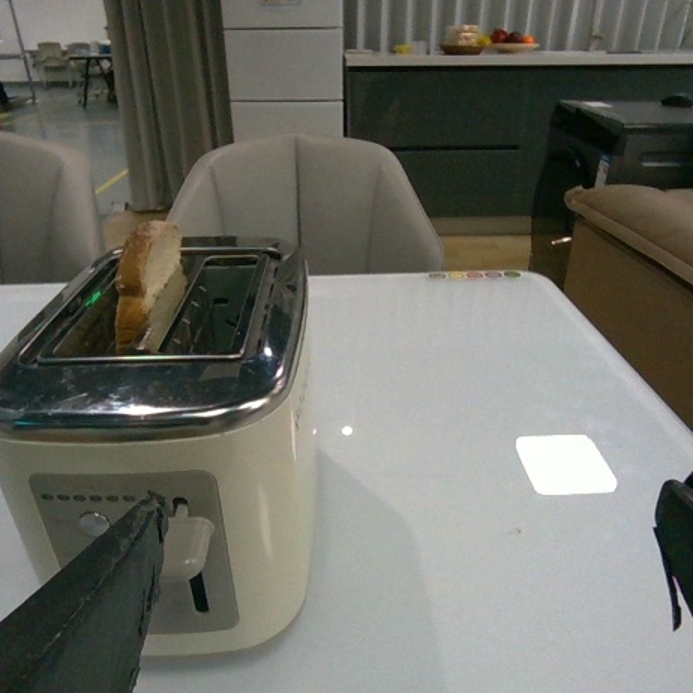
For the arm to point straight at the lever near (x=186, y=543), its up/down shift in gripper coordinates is 12.1 cm down.
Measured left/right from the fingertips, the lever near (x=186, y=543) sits 7.2 cm left.
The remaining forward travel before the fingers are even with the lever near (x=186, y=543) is 10.4 cm.
